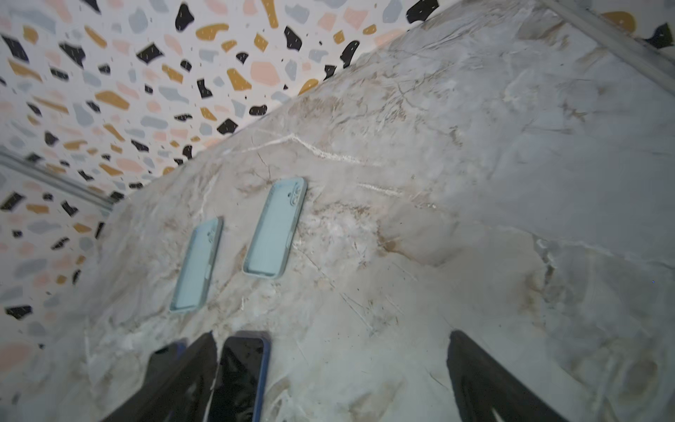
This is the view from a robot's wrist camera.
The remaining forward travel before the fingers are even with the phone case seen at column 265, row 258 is 21.4 cm.
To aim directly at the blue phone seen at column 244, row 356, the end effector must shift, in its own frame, down.
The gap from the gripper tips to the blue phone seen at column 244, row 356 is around 23.8 cm.
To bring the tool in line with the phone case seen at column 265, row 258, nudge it left.
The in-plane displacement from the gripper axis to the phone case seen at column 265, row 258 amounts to 9.9 cm left and 12.5 cm down.
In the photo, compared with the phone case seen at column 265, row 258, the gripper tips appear lower.
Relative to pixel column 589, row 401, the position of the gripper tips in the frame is higher.
